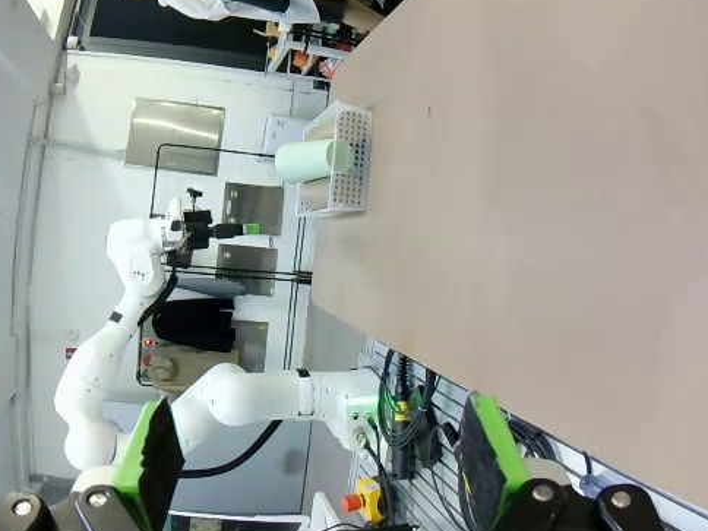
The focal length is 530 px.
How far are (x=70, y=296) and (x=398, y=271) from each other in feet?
12.643

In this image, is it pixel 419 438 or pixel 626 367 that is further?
pixel 419 438

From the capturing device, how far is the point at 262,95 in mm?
4315

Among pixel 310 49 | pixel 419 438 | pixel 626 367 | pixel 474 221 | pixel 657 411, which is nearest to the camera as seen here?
pixel 657 411

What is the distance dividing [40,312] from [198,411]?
3528 mm

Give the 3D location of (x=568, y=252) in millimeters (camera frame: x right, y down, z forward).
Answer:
(193, -11, 454)

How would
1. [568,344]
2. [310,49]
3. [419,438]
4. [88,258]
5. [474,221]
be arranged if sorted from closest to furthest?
[568,344] → [474,221] → [419,438] → [310,49] → [88,258]

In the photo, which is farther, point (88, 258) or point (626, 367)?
point (88, 258)

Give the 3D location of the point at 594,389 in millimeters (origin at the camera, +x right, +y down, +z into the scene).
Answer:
(200, 103, 404)

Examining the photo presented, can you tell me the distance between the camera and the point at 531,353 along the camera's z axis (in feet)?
1.612

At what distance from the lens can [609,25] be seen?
0.399 meters

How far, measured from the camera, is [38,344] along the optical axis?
12.385 feet

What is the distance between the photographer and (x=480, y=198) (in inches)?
23.83

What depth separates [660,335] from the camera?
34.4 cm

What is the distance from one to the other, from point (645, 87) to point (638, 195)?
0.087 metres

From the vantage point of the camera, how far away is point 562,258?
461 mm

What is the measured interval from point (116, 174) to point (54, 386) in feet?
6.011

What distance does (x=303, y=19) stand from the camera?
242.5cm

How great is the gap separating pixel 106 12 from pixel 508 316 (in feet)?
15.058

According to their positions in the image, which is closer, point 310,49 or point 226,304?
point 310,49

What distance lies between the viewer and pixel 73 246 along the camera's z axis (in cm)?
386.8

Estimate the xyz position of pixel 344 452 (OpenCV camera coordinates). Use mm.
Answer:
(-51, 1248, 3414)

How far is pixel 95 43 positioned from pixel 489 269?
442.5 centimetres
